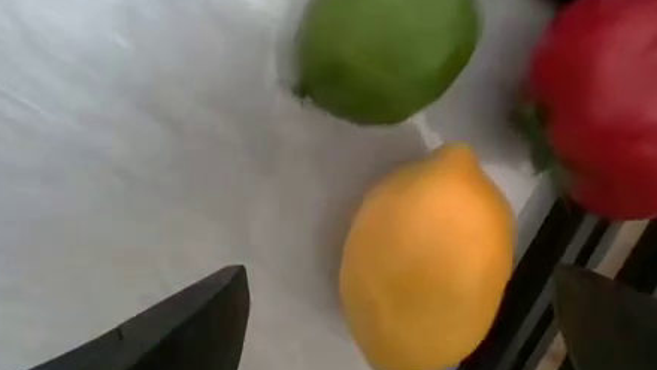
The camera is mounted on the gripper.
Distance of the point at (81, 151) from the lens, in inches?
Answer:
5.7 in
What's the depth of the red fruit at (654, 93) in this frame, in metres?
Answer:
0.113 m
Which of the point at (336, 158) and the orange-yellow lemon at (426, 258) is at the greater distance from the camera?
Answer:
the point at (336, 158)
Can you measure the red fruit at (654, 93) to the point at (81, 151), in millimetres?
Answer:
154 mm
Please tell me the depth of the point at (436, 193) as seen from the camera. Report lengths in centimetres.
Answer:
13.0 cm
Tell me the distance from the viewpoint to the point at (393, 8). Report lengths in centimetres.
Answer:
12.1 cm
